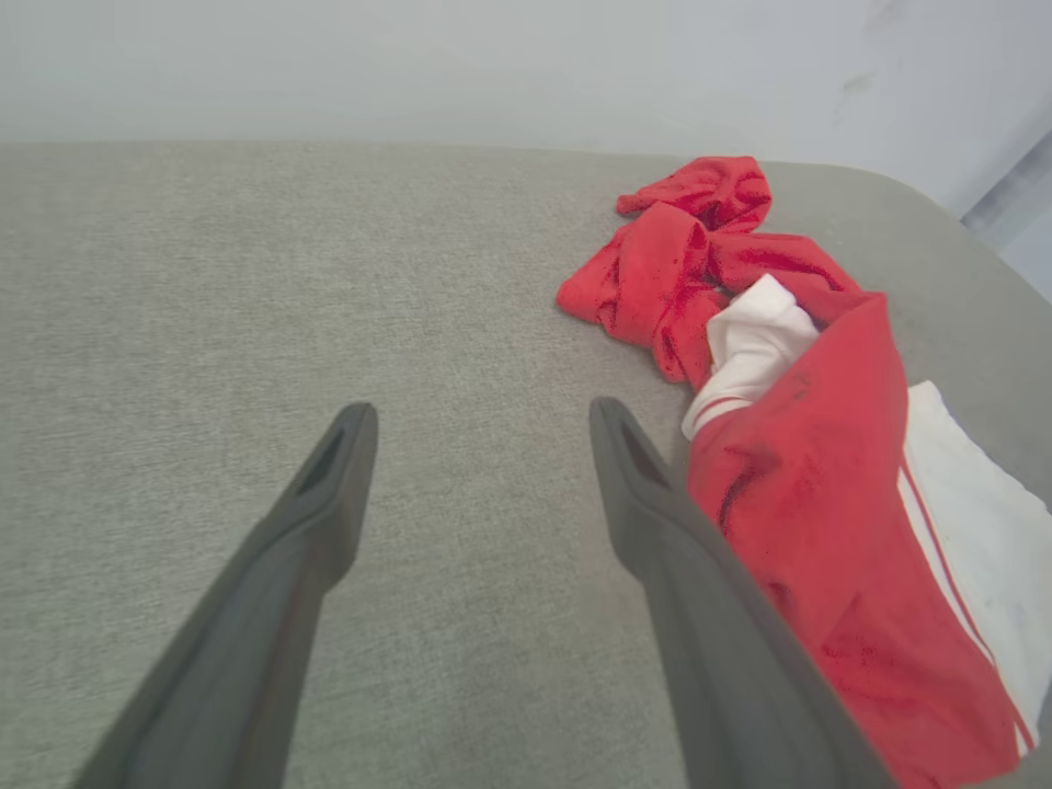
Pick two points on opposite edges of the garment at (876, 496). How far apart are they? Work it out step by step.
Real size ≈ 32.3 cm
Edges: (650, 186), (1036, 715)
Apparent size = √((1036 − 650)² + (715 − 186)²) = 655 px
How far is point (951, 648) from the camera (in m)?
0.204
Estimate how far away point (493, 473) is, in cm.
21.7
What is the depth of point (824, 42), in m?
0.602
